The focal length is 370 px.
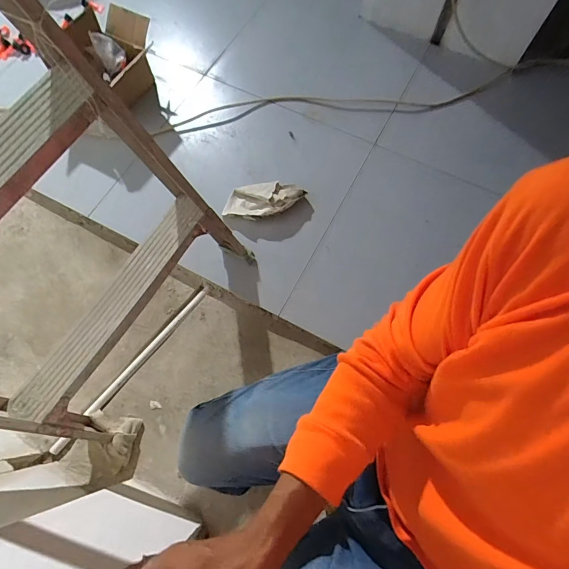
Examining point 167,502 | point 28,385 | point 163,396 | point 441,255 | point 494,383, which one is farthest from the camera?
point 441,255

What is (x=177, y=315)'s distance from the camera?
943 millimetres

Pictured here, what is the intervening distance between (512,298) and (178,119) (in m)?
1.158

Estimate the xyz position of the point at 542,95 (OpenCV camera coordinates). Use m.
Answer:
(0.833, -0.609, 1.191)

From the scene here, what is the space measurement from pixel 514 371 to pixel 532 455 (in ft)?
0.165

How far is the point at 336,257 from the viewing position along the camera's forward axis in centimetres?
99.8

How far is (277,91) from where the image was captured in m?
2.081

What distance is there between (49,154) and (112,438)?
0.588 meters

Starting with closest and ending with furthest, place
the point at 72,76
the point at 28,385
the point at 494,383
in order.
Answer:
1. the point at 494,383
2. the point at 72,76
3. the point at 28,385

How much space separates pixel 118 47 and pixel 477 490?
1.313 m

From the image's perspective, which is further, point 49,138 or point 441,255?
point 441,255

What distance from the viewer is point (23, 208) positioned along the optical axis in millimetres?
1055

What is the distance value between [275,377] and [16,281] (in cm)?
78.4

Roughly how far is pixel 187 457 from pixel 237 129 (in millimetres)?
882

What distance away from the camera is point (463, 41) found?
1.172 m

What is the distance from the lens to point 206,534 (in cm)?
74.9

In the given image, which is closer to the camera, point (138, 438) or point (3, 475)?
point (3, 475)

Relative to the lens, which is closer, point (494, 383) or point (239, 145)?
point (494, 383)

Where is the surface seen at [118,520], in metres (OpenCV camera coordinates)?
(-0.259, 0.368, 0.575)

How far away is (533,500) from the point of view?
232mm

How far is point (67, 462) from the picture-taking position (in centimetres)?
80.2

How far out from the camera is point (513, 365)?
231 millimetres

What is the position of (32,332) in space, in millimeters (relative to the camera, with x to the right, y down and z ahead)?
(-635, 122, 932)
